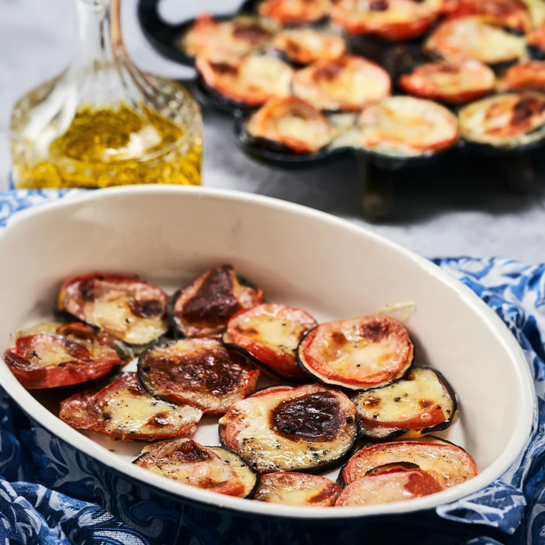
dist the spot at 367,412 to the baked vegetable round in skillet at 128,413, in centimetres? I get 11.5 centimetres.
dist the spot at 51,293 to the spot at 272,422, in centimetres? I get 15.7 centimetres.
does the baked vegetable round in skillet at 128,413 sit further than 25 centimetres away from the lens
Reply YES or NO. YES.
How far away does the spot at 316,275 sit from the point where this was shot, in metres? Close to 0.699 metres.
